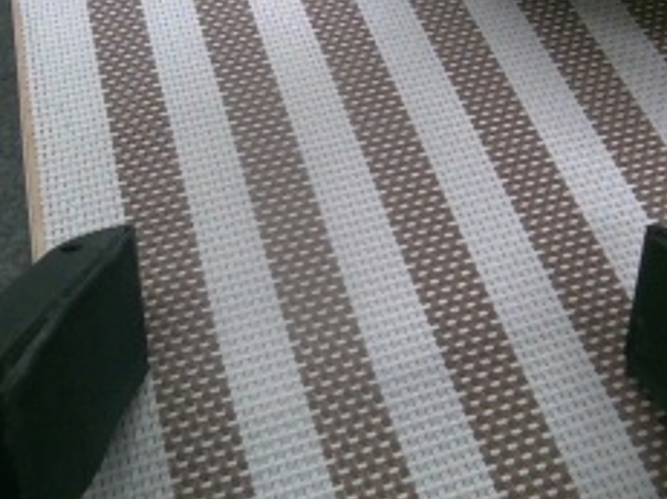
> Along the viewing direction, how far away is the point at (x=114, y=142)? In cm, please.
12.1 cm
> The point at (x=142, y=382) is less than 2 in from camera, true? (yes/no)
no
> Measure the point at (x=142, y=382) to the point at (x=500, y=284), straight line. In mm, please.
62 mm
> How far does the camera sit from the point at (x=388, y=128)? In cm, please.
12.3 cm
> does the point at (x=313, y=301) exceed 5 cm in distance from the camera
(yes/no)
yes
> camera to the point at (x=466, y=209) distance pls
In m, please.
0.115 m
